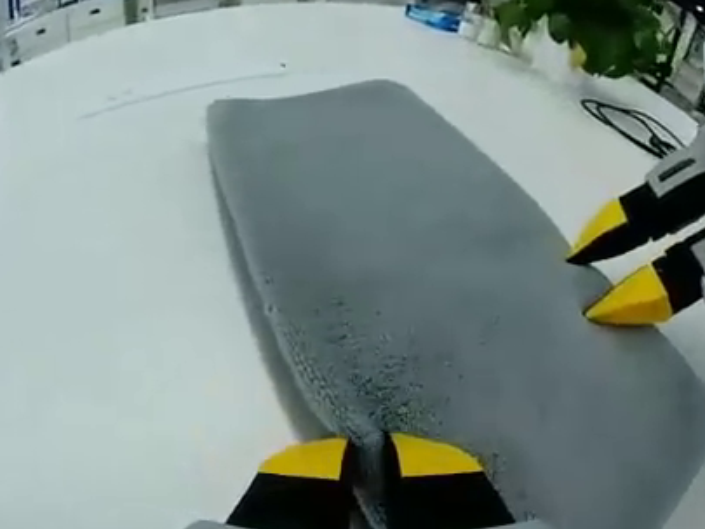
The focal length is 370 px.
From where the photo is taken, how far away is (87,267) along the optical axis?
0.558ft

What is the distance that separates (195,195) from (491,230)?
184mm

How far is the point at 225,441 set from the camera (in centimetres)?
12.4

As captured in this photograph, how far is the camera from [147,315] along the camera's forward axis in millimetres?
156

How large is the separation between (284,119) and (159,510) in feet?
0.854

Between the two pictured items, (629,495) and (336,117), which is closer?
(629,495)

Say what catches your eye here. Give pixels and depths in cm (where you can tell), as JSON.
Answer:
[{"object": "potted plant", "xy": [592, 9], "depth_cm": 41.3}, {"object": "white table", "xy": [32, 300]}, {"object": "grey towel", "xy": [416, 275], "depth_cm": 17.6}]

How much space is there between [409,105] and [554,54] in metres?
0.497

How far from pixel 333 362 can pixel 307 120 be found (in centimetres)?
19.4

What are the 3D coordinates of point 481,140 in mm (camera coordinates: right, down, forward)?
(118, -117, 315)

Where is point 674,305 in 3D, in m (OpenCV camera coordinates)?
(0.162, 0.020, 0.133)

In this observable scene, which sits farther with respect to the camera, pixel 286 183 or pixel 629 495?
pixel 286 183

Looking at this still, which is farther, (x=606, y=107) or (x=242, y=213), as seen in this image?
(x=606, y=107)

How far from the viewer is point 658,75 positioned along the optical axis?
1.242 m

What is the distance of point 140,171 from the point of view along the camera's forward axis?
0.231 m

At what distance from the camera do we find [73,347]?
0.138m

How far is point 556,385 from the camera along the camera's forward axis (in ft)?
0.465

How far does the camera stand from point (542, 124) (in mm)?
381
